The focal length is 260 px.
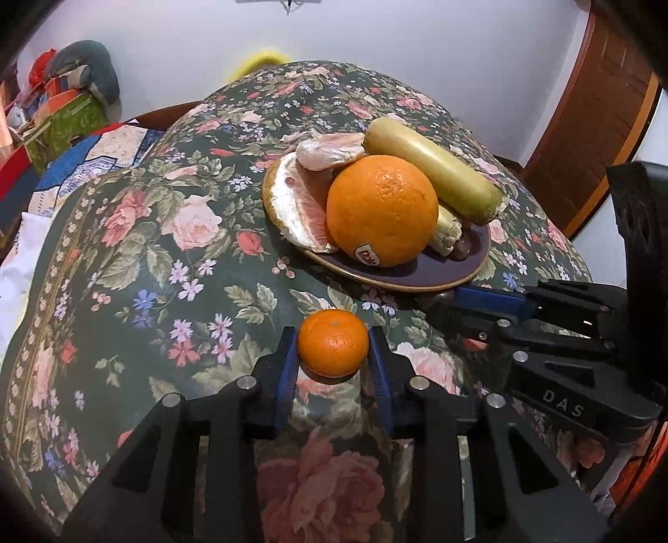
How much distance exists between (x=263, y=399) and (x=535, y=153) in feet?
8.199

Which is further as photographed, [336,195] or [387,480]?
[336,195]

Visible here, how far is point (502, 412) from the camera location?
0.183ft

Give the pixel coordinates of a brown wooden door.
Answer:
(592,125)

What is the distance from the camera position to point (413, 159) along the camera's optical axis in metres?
0.161

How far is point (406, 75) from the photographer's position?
3.750ft

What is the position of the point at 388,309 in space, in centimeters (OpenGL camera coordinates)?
(3.3, -2.5, -15.5)

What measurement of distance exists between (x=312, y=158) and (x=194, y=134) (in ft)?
1.032

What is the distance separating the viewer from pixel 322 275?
0.161 m

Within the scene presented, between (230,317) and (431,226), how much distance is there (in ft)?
0.399

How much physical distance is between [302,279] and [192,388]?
9.0 centimetres

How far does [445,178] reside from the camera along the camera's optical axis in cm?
15.7

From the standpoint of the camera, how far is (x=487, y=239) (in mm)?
187

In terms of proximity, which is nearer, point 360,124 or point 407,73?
point 360,124

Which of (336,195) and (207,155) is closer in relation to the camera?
(336,195)

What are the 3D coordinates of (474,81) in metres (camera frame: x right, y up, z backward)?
(0.915, 1.227, -1.153)

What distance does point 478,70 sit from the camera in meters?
1.084

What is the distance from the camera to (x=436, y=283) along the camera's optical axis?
0.153 metres
